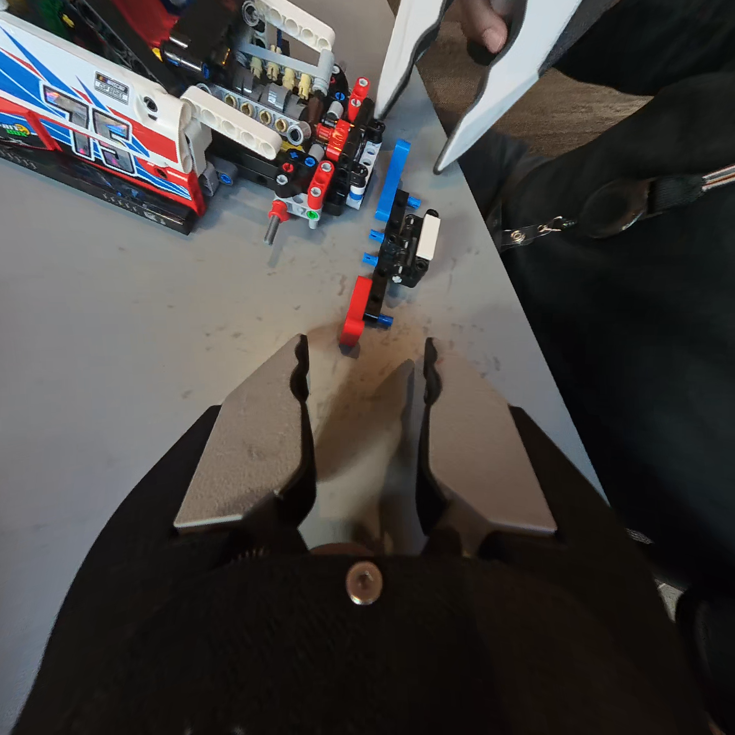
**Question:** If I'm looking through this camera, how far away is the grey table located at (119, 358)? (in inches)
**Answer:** Approx. 5.3 in.

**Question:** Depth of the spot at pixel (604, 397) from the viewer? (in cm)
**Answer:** Approx. 18.5 cm.

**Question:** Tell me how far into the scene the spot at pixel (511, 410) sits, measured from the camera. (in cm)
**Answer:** Approx. 8.9 cm.

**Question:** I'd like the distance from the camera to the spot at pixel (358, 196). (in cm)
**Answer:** Approx. 16.4 cm.

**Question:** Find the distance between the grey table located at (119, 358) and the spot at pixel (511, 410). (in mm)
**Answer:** Approx. 157 mm.

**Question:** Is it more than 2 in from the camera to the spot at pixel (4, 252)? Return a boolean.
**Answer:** True

